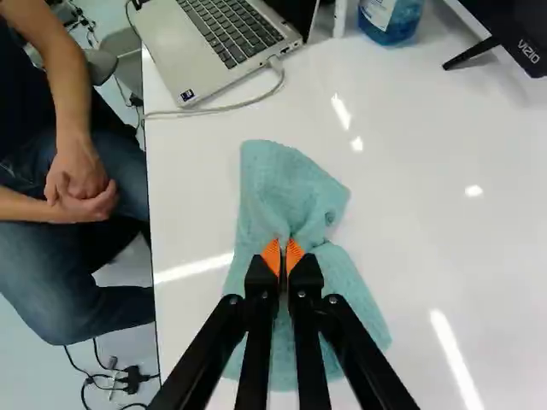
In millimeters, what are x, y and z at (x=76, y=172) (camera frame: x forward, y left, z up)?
(403, 414, 81)

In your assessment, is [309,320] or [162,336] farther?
[162,336]

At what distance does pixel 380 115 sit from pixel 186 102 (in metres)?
0.278

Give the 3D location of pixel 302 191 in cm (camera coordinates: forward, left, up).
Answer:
(20.0, -2.0, 2.1)

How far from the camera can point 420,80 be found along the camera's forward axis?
0.919ft

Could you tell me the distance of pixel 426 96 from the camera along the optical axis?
27.1 cm

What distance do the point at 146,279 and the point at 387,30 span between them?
1.276 metres

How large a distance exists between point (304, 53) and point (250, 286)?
1.191ft

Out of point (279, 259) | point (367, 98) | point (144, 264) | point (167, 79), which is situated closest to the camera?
point (279, 259)

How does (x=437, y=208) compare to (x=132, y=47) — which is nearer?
(x=437, y=208)

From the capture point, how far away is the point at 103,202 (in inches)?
17.33

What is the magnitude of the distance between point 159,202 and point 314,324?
0.249 m

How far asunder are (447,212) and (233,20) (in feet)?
1.460

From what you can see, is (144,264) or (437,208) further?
(144,264)

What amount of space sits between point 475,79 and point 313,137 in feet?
0.788

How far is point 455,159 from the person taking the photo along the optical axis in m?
0.237

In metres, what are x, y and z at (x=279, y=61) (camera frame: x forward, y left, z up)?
(0.320, 0.002, 0.241)

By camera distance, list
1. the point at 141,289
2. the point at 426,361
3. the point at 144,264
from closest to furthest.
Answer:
the point at 426,361
the point at 141,289
the point at 144,264

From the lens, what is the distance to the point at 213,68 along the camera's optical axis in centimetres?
31.8

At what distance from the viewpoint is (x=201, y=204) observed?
0.258m

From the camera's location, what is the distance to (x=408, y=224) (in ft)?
0.722

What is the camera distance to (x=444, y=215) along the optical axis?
21.8cm

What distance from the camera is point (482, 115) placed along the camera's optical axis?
25.2 cm
